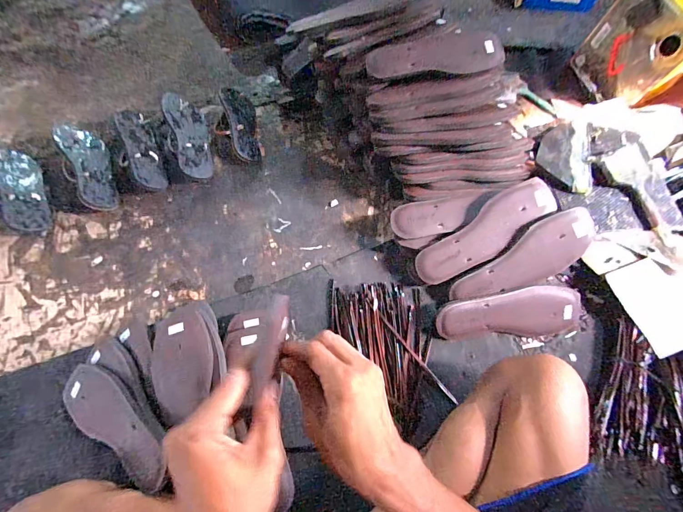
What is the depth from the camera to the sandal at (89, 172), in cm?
74.2
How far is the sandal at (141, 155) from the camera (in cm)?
76.7
